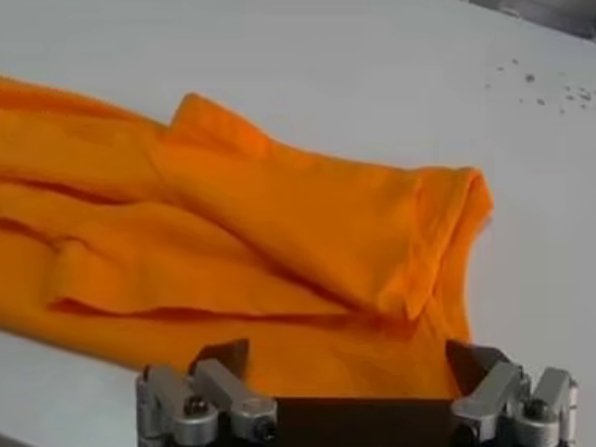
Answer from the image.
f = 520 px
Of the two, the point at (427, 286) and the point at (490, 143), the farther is the point at (490, 143).
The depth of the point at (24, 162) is 28.9 cm.
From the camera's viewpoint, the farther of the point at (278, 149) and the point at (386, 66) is the point at (386, 66).
